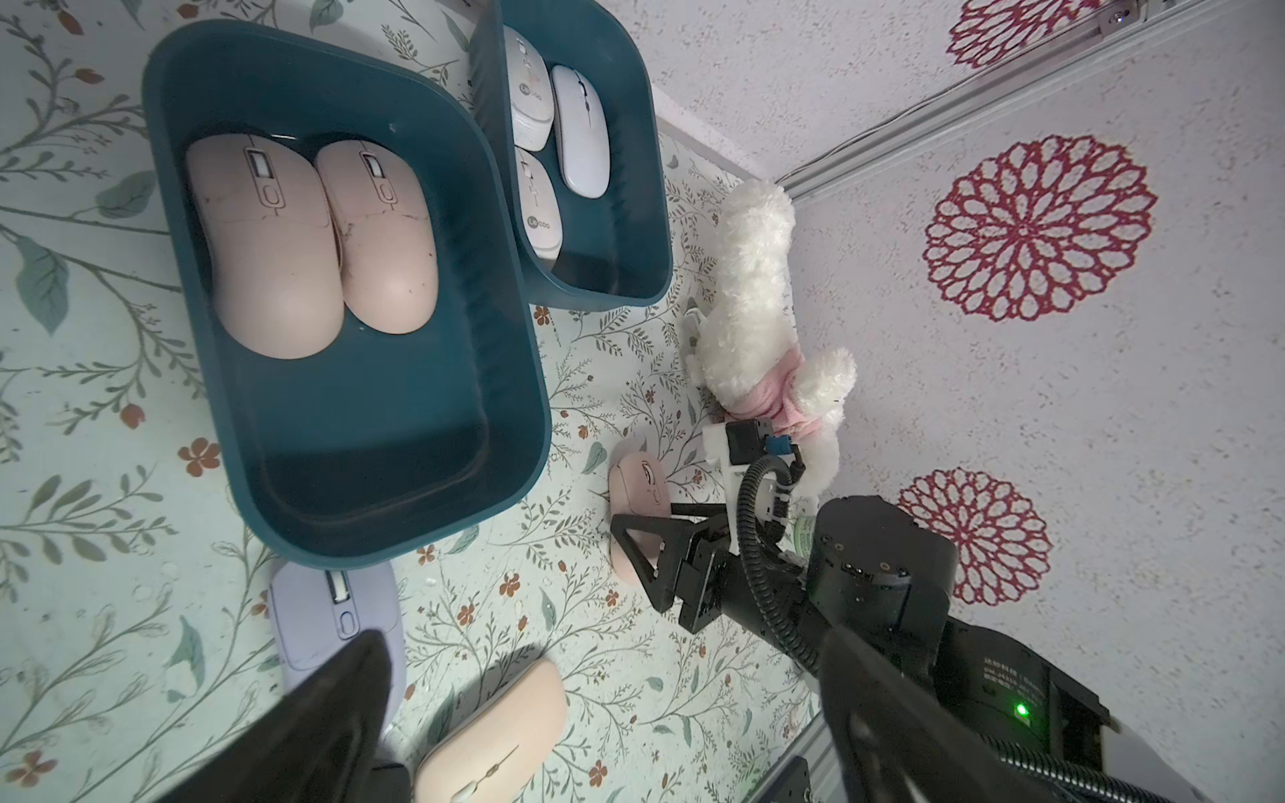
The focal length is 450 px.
Judging from the image, the white mouse located at (582, 124) is about 11 cm long.
